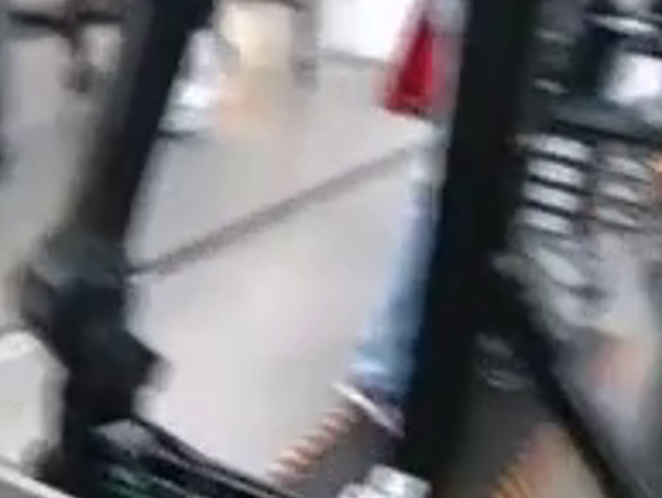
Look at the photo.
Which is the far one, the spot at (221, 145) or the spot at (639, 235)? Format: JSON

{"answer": "spot at (221, 145)"}

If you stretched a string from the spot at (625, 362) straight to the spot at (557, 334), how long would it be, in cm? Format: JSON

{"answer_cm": 265}

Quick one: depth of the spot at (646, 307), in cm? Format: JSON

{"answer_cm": 348}

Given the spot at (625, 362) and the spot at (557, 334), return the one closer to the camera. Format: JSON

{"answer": "spot at (557, 334)"}

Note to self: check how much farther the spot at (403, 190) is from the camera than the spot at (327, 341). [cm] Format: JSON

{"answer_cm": 130}

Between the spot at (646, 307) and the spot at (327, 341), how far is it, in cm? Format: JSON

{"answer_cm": 110}

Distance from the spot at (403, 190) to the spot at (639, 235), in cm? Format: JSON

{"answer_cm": 241}

